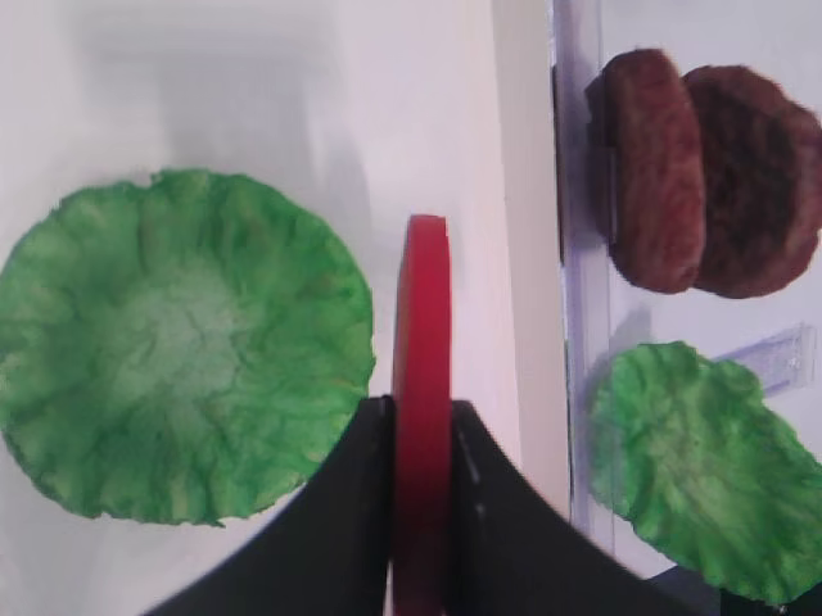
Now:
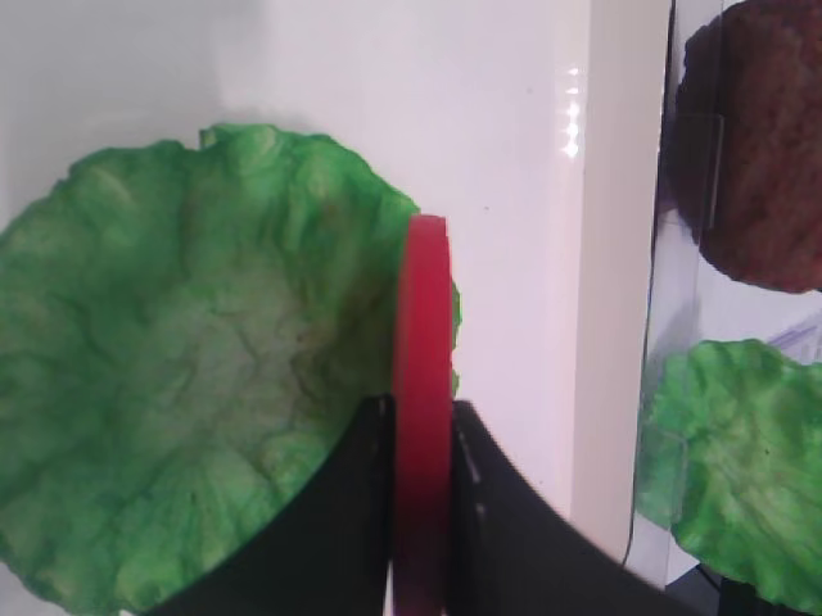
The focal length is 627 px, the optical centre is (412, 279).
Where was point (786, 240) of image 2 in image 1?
[649, 248]
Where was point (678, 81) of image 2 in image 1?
[584, 121]
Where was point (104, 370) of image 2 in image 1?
[89, 337]
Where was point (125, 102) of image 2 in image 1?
[111, 153]
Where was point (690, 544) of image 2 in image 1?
[646, 534]
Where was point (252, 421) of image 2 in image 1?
[201, 382]
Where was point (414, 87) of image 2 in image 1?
[339, 132]
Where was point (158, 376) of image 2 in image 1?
[128, 343]
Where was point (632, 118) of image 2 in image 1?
[535, 149]
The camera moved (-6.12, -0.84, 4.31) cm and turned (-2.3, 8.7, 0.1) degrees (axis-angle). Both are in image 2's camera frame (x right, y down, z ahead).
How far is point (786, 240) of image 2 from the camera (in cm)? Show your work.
In image 1: (649, 248)
Lens distortion: small
Corrected for the turn = (649, 248) rotated by (2.3, -8.7, -0.1) degrees = (546, 224)
Shift in x = 546 - 786 = -240 px
Pixels from centre = 546 - 412 = 134 px
Depth = (focal length · move right - pixels from centre · move ahead) / shift = (627 · (-6.12) - 134 · 4.31) / (-240) = (-3837.24 - 577.54) / (-240) = -4414.78 / (-240) = 18.4 cm
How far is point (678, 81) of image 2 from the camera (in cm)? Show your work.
In image 1: (584, 121)
Lens distortion: small
Corrected for the turn = (584, 121) rotated by (2.3, -8.7, -0.1) degrees = (486, 99)
Shift in x = 486 - 678 = -192 px
Pixels from centre = 486 - 412 = 74 px
Depth = (focal length · move right - pixels from centre · move ahead) / shift = (627 · (-6.12) - 74 · 4.31) / (-192) = (-3837.24 - 318.94) / (-192) = -4156.18 / (-192) = 21.6 cm
